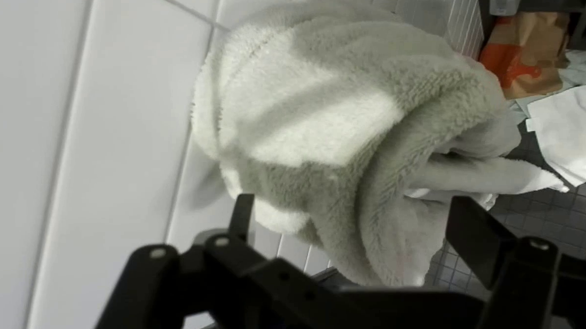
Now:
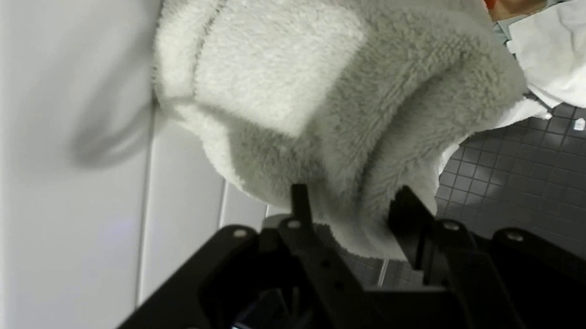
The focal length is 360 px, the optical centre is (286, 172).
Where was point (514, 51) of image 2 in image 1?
[533, 129]
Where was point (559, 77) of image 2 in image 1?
[581, 156]
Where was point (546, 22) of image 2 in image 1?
[564, 104]
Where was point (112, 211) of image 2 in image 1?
[143, 220]
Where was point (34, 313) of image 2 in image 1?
[65, 299]
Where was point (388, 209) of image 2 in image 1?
moved
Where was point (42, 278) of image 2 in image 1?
[77, 268]
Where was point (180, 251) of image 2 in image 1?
hidden
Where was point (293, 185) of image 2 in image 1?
moved
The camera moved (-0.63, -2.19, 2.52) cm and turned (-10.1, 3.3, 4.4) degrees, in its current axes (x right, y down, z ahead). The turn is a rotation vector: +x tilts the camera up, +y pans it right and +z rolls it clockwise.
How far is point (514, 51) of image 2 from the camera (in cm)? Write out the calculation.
Match in image 1: (533, 129)
Lens distortion: small
Without the rotation = (533, 129) rotated by (10.1, -3.3, -4.4) degrees = (507, 47)
Disparity in x = 507 - 514 = -7 px, too small to triangulate
Depth by eye ≈ 117.3 cm
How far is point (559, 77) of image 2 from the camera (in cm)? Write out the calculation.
Match in image 1: (581, 156)
Lens distortion: small
Without the rotation = (581, 156) rotated by (10.1, -3.3, -4.4) degrees = (551, 72)
Disparity in x = 551 - 559 = -8 px, too small to triangulate
Depth by eye ≈ 111.5 cm
